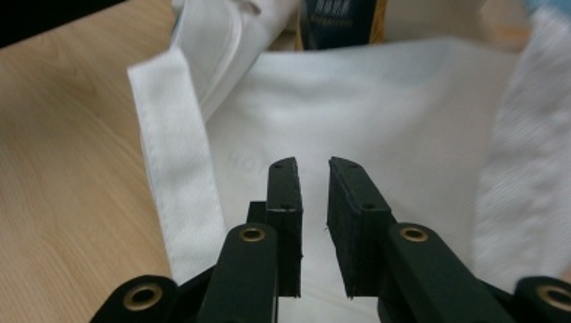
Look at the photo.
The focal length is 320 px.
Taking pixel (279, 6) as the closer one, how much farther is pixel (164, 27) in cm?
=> About 9.2 centimeters
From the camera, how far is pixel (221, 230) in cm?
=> About 12.8 centimeters
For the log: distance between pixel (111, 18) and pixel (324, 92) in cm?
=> About 28.6 centimeters
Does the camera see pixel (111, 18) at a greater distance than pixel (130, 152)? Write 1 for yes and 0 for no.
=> 1
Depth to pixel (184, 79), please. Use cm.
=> About 13.4 centimeters
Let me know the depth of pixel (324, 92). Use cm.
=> About 17.2 centimeters
